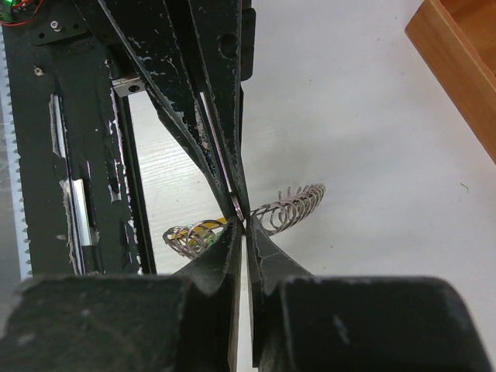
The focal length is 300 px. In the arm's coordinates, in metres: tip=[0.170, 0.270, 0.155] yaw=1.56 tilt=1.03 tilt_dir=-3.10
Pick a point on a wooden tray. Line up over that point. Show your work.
Wooden tray: at (452, 32)
Where the gripper would land: (257, 224)
Gap right in the image: about 0.165 m
Gap up in the image: about 0.160 m
Image right, in the arm's axes = (cos(yaw), sin(yaw)) = (cos(1.56), sin(1.56)) = (0.011, 1.000)
Image up, in the arm's axes = (-sin(yaw), cos(yaw)) = (-1.000, 0.011)
Move = gap right * image right + gap up * image up = 0.165 * (0.011, 1.000) + 0.160 * (-1.000, 0.011) = (-0.158, 0.167) m
Target = tip + move = (0.170, 0.270) + (-0.158, 0.167) = (0.012, 0.437) m
Distance to move = sqrt((-0.158)^2 + 0.167^2) = 0.230 m
Already lined up (within 0.02 m)? 0.230 >= 0.02, so no
